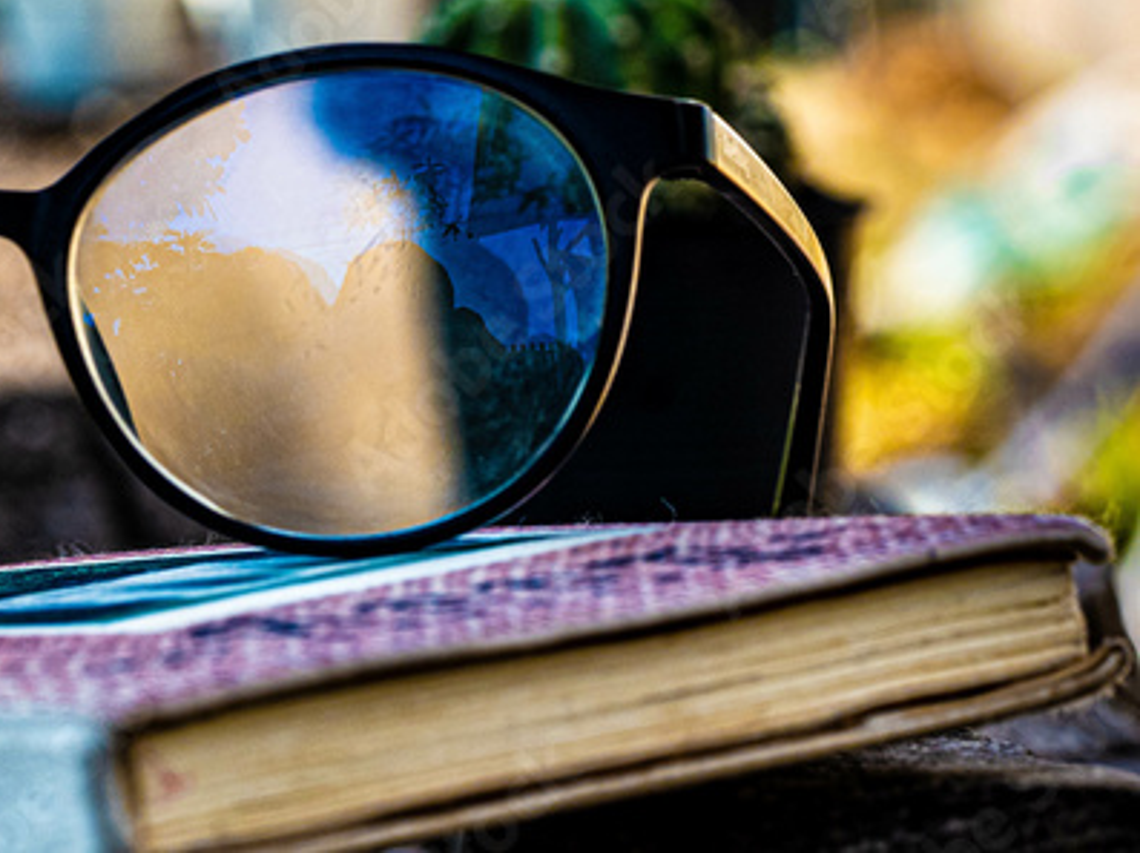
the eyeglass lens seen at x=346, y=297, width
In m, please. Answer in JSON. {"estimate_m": 0.051}
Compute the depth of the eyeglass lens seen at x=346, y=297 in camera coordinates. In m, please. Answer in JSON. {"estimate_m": 0.248}
